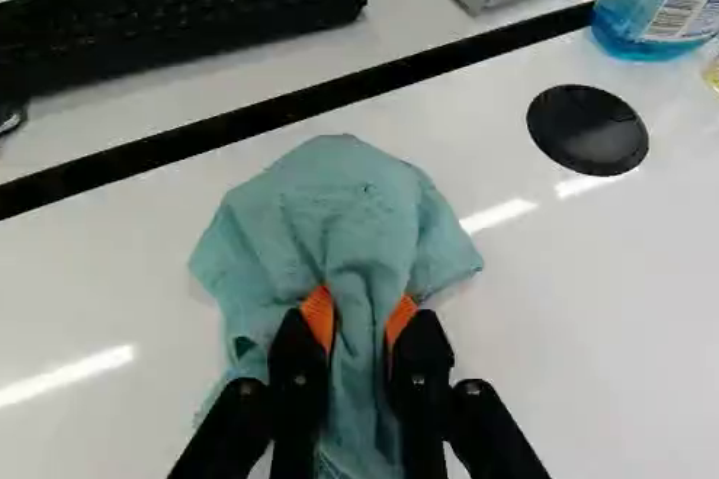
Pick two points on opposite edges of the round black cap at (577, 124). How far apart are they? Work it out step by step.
Real size: about 9.2 cm
Edge pixels: (531, 101), (644, 158)
Size in the image = sqrt((644 - 531)^2 + (158 - 101)^2) = 127 px
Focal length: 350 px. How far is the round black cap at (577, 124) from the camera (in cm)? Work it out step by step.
Depth = focal length * real size / size in the image = 350 * 9.2 / 127 = 25.4 cm
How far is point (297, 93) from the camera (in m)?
0.278
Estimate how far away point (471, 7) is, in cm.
30.5
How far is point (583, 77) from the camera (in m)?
0.288
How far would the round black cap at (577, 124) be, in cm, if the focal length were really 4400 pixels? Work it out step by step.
Depth = focal length * real size / size in the image = 4400 * 9.2 / 127 = 318.7 cm
